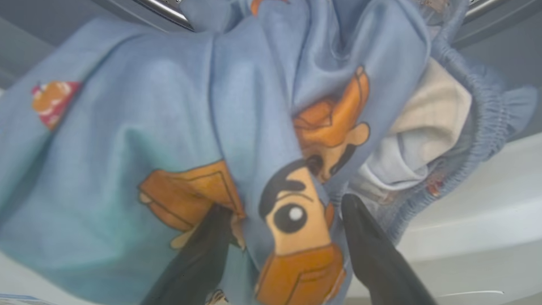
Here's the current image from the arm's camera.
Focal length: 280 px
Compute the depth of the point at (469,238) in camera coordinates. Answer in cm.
Approximately 15.4 centimetres

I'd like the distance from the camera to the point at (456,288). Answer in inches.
Approximately 8.9 inches

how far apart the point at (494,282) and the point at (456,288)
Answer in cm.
Approximately 3.0 centimetres

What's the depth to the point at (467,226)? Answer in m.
Approximately 0.151 metres

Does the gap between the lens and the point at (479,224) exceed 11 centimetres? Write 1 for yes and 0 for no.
1

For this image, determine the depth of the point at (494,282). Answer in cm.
Approximately 21.6 centimetres

